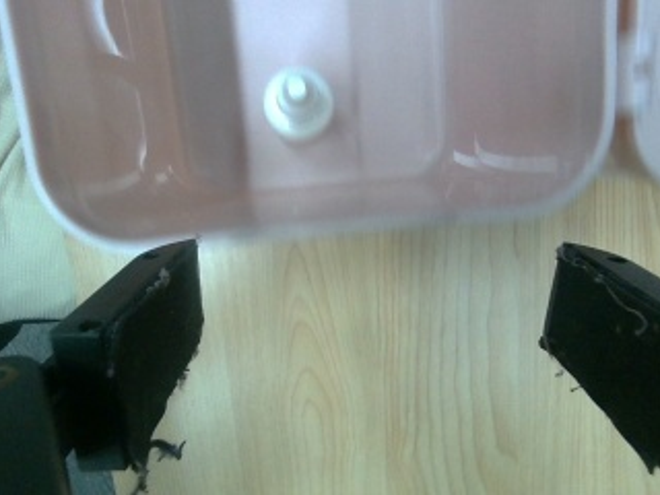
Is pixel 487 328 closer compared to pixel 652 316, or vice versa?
pixel 652 316

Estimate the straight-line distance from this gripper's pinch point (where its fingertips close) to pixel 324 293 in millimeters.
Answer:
150

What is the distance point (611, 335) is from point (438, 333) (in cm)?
19.5

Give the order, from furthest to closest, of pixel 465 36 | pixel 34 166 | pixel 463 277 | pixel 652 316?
pixel 463 277
pixel 465 36
pixel 34 166
pixel 652 316

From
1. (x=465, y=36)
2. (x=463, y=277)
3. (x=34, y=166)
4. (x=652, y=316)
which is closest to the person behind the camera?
(x=652, y=316)

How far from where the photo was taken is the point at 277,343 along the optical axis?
0.265 m

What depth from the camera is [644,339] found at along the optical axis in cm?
7.1

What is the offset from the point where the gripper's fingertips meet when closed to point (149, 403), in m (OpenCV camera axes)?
(-0.039, 0.020, -0.037)

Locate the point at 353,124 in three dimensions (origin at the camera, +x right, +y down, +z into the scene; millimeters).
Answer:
(13, -66, 241)

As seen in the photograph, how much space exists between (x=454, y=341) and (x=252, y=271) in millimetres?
128

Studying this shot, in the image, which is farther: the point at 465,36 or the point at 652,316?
the point at 465,36

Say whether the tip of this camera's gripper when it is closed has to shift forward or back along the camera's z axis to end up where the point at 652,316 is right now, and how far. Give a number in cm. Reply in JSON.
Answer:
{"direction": "back", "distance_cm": 4.3}

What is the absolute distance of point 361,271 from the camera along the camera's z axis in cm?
25.9

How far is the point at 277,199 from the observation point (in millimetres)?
248

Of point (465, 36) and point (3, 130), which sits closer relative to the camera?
point (465, 36)

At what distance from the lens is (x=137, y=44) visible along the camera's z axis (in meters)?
0.214

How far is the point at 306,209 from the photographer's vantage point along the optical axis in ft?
0.823

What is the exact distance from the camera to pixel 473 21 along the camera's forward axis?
8.93 inches

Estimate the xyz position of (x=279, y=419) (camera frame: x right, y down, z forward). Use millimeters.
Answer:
(-31, 106, 275)

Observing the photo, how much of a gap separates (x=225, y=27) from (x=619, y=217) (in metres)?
0.244

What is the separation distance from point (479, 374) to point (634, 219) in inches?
5.08

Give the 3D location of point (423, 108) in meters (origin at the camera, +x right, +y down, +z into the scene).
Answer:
(0.050, -0.075, 0.240)

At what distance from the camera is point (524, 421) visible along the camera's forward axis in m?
0.285

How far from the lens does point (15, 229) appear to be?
0.274m

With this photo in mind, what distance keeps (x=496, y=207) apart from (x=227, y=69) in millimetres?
164

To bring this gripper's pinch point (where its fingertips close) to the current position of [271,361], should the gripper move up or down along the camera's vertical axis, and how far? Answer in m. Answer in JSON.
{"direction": "down", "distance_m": 0.062}

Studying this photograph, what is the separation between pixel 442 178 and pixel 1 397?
0.225 m
